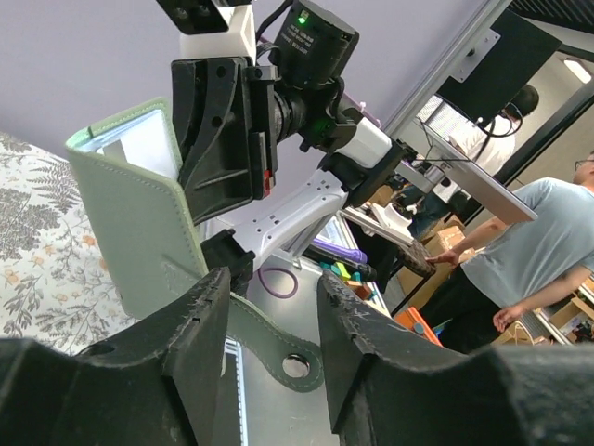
**How should I move, left or right, to get my gripper in line with the card holder at x=125, y=174?**
left

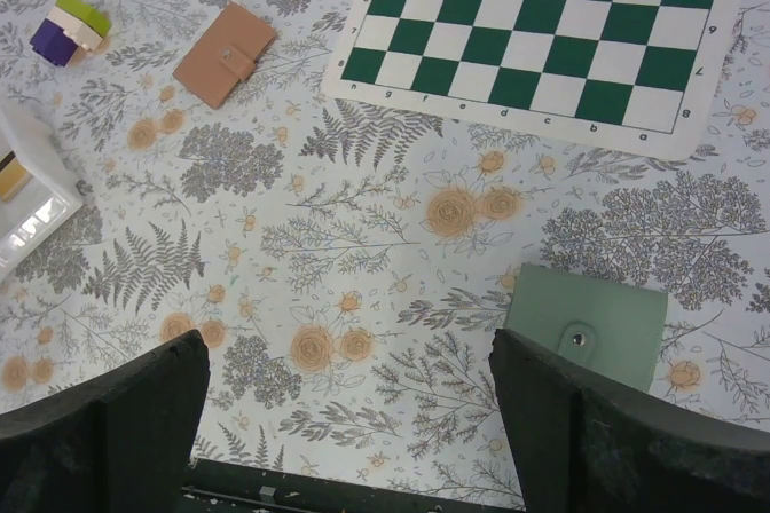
**How should I move, left or right, to get my gripper in line with the green cover at x=567, y=306?**
right

